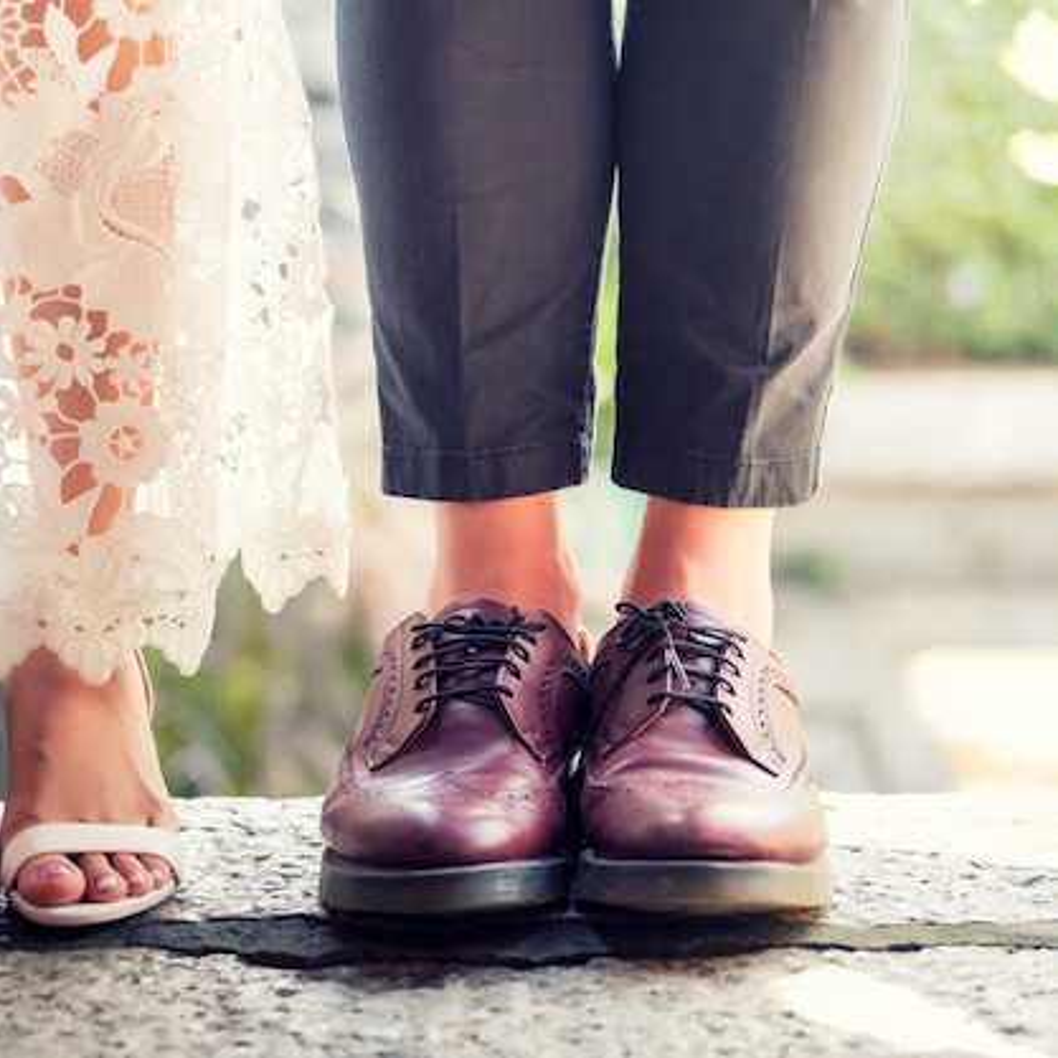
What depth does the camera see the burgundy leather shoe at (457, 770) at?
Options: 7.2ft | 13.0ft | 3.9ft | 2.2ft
3.9ft
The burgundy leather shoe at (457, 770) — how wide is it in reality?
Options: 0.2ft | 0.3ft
0.3ft
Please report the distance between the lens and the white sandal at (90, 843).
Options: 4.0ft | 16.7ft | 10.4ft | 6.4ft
4.0ft
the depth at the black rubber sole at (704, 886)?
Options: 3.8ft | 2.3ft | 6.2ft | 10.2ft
3.8ft
